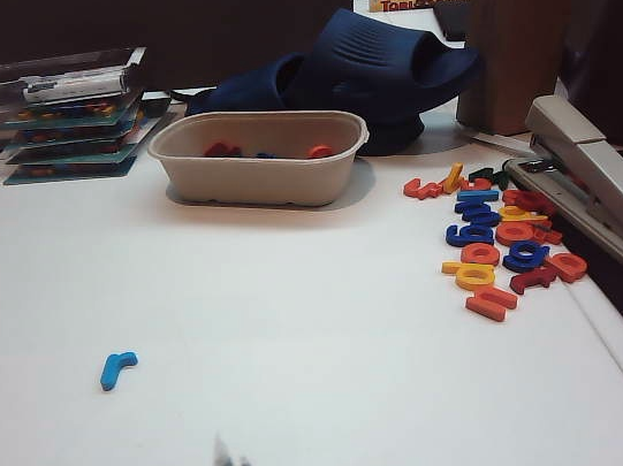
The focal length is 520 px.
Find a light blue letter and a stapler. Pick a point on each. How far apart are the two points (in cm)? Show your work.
Light blue letter: pixel (116, 367), depth ≈ 29.8 cm
Stapler: pixel (589, 170), depth ≈ 36.4 cm
Difference in the image plane ≈ 33.0 cm
Depth difference = 36.4 - 29.8 = 6.6 cm
Distance = √(difference in the image plane² + depth difference²) = √(33.0² + 6.6²) = 33.7 cm
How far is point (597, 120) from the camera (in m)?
0.499
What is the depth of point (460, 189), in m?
0.446
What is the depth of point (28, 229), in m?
0.457
